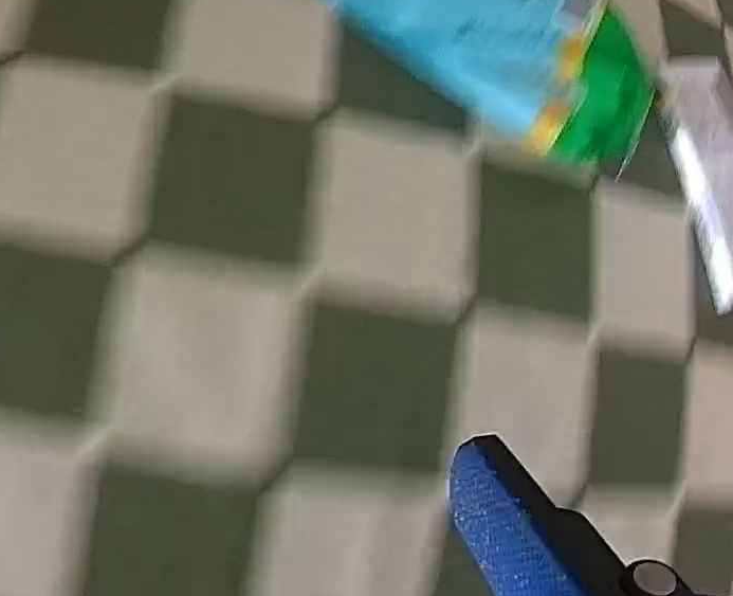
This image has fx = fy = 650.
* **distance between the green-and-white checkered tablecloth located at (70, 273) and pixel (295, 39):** 0.162 meters
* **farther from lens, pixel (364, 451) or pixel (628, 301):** pixel (628, 301)
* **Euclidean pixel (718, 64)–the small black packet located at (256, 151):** not in frame
